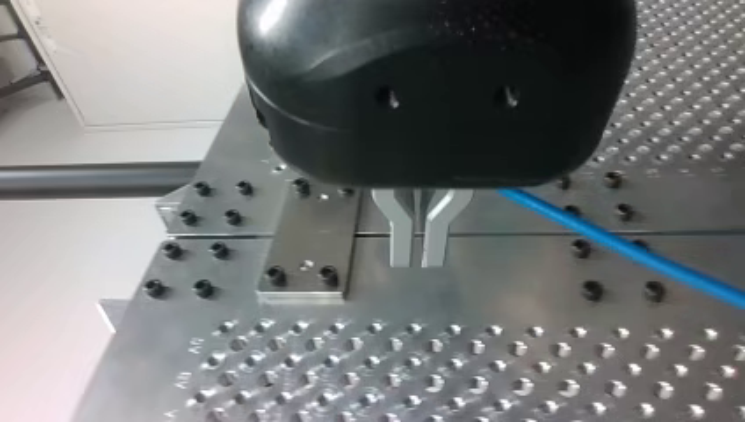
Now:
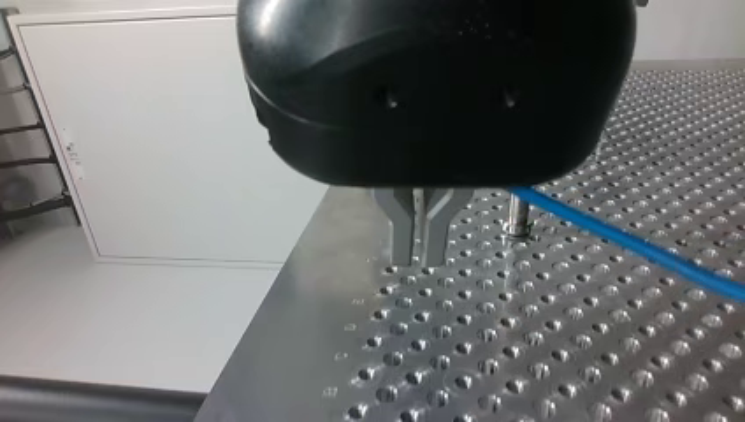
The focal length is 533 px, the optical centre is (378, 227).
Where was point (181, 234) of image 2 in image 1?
[159, 99]
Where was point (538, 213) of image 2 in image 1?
hidden
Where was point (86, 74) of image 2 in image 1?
out of view
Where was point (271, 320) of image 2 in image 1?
[236, 117]
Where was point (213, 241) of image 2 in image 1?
[189, 103]
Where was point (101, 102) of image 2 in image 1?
out of view
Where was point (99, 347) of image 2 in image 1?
[106, 202]
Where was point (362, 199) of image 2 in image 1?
hidden
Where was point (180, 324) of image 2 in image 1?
hidden
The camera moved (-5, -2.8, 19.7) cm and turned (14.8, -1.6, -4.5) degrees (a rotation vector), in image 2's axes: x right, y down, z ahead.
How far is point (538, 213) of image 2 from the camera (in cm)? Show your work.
In image 1: hidden, so can't triangulate
Depth ≈ 34.3 cm
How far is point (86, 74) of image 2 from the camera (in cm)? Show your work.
In image 1: out of view, so can't triangulate
Depth ≈ 132.9 cm
